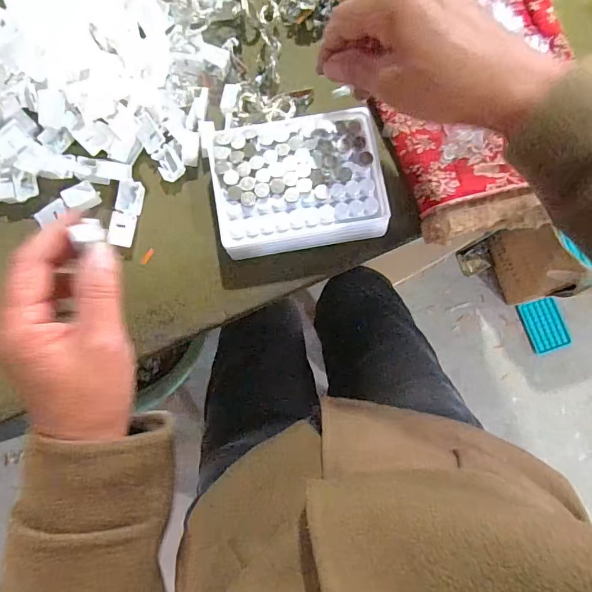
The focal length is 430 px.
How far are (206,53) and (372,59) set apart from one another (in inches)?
7.00

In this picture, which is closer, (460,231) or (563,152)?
(563,152)

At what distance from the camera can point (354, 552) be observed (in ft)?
0.671

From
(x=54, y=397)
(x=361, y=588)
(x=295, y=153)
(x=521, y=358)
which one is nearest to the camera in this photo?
(x=361, y=588)

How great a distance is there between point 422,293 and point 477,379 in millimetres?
247

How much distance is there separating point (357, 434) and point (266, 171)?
24.4cm

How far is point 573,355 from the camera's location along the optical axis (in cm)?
102.8

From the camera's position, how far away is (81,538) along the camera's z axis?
0.768ft

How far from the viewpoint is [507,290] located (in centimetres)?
104.0

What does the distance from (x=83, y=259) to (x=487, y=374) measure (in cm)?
100.6

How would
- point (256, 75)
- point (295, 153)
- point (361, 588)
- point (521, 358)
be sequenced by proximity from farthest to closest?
1. point (521, 358)
2. point (256, 75)
3. point (295, 153)
4. point (361, 588)

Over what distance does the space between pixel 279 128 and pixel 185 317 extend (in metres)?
0.169

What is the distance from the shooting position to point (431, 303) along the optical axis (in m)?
1.034

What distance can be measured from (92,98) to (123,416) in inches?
9.66

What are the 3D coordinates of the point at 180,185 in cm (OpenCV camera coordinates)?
(-9.8, -9.4, 36.3)

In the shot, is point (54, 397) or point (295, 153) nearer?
point (54, 397)

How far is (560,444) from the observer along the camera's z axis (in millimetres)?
1008

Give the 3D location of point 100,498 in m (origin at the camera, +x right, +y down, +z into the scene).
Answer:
(-0.108, 0.112, 0.236)

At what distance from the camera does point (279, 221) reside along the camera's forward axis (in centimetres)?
32.9

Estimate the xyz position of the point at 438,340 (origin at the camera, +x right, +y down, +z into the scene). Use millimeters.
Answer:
(345, 109, 1035)

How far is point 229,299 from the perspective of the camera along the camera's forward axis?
1.144ft

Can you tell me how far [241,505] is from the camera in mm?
391

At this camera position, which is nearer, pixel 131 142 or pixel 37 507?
pixel 37 507
